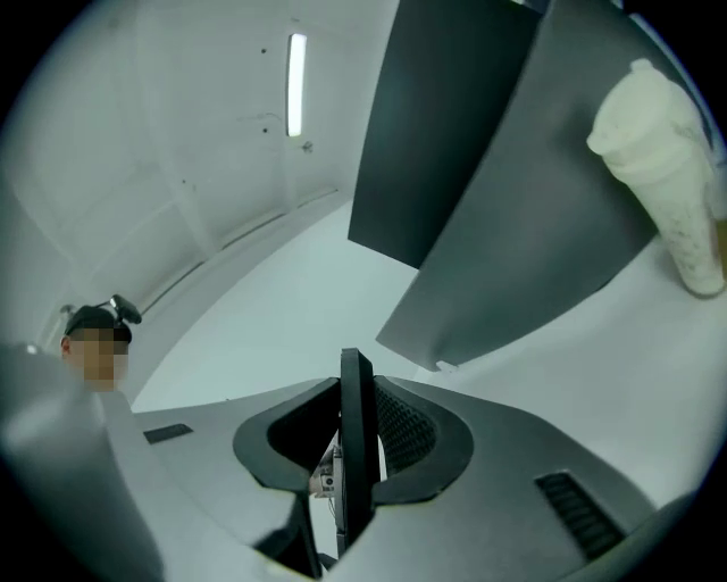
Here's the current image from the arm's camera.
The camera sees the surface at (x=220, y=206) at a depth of 1.79 m.
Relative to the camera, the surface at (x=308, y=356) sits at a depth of 1.29 m.
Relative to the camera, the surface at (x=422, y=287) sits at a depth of 0.30 m.
